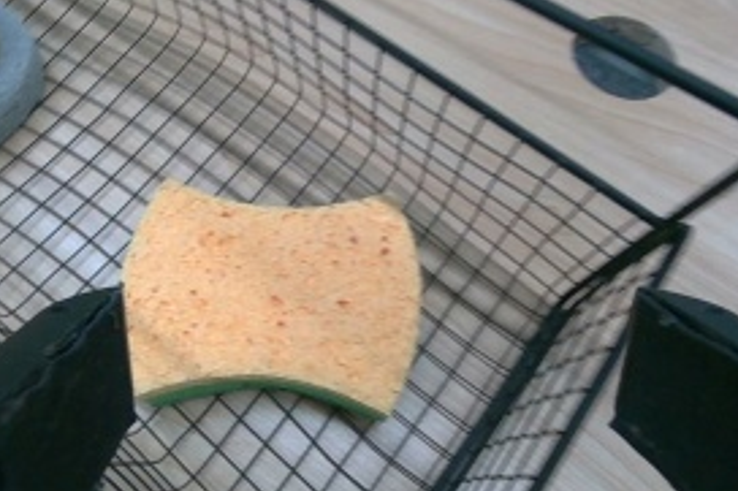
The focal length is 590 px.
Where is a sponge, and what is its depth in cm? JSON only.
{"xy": [272, 291], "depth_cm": 19.6}
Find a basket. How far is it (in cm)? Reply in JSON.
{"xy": [226, 88], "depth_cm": 25.9}
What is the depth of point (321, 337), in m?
0.19
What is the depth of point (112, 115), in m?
0.25
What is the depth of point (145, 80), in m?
0.26
